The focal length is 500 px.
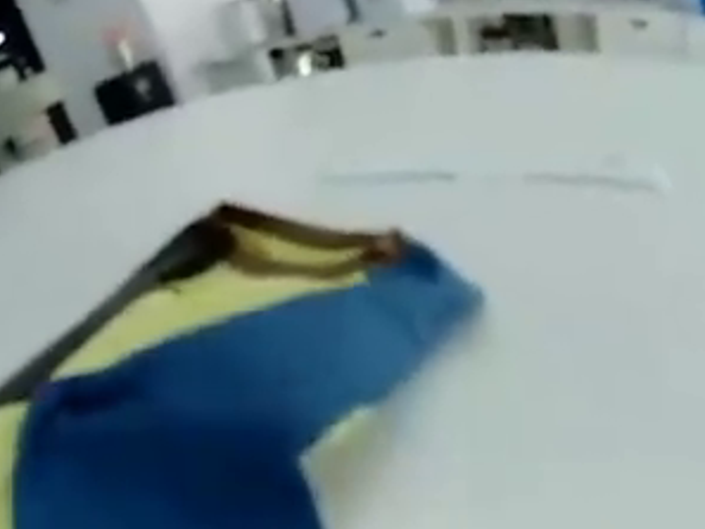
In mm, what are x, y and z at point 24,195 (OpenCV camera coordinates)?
(-687, -178, 903)

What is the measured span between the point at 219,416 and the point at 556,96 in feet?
1.90

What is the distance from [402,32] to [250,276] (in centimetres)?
212.0

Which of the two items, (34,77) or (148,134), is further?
(34,77)

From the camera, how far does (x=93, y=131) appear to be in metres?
2.74

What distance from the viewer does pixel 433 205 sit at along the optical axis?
0.37 m

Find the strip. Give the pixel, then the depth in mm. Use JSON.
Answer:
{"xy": [407, 176], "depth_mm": 430}

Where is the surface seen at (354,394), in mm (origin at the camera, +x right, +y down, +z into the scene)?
(1, 50, 187)

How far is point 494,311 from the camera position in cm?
25.5

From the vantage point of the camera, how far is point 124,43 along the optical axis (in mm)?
2305

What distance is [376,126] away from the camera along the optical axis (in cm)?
58.1

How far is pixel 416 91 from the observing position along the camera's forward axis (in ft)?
2.29

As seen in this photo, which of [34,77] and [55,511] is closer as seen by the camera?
[55,511]

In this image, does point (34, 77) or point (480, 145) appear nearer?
point (480, 145)

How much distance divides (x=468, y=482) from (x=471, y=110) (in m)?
0.49

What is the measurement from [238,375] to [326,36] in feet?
7.65

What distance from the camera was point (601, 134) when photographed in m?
0.44

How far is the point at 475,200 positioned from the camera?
1.205 feet
